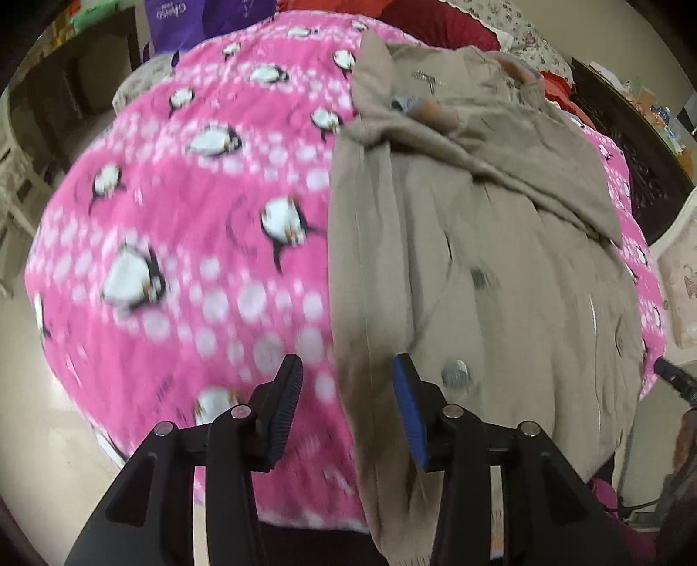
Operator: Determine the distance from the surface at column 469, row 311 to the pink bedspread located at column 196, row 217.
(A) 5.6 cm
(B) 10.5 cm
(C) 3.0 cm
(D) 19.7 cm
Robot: (D) 19.7 cm
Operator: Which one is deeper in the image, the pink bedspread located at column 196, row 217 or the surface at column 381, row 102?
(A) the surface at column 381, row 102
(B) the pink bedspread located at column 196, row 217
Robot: (A) the surface at column 381, row 102
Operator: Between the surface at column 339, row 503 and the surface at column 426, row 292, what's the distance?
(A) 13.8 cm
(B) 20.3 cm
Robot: (A) 13.8 cm
